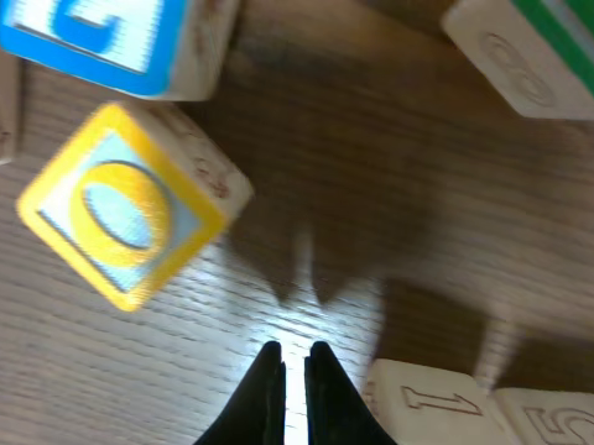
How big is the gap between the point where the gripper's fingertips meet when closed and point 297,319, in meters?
0.018

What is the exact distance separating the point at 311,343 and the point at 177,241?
5.6cm

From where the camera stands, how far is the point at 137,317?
0.113 m

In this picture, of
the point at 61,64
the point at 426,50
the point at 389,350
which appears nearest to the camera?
the point at 61,64

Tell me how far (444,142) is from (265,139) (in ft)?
0.141

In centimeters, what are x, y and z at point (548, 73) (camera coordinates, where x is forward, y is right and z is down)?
(6.8, 4.3, -2.5)

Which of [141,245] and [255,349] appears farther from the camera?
[255,349]

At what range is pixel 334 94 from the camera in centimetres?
9.4

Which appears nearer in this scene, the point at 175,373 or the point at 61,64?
the point at 61,64

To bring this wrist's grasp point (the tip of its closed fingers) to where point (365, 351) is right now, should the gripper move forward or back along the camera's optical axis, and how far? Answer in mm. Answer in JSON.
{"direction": "forward", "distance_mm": 18}

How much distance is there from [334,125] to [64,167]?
5.8cm

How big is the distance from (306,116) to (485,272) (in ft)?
0.201

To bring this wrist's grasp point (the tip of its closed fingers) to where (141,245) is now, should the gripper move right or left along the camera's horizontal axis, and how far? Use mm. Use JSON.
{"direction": "left", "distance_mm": 27}

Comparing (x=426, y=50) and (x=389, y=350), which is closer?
(x=426, y=50)

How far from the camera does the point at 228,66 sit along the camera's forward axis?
9.4 cm

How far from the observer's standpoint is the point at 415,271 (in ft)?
0.347

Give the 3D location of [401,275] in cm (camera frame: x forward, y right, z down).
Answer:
(10.6, 2.7, 1.4)

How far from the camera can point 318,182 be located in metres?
0.100

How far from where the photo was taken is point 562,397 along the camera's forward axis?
110 millimetres

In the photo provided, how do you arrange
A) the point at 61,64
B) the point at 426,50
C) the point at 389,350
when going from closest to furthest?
1. the point at 61,64
2. the point at 426,50
3. the point at 389,350

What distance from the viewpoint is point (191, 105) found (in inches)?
3.80

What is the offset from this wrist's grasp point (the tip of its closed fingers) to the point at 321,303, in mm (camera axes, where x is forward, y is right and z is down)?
(14, 9, -12)

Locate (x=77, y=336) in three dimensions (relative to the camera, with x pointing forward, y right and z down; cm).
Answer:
(11.6, -6.4, 3.4)

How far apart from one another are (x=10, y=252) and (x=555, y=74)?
0.134 meters

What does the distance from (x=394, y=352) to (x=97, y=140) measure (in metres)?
0.091

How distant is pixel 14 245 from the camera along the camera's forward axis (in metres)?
0.109

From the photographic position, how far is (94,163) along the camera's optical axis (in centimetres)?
7.0
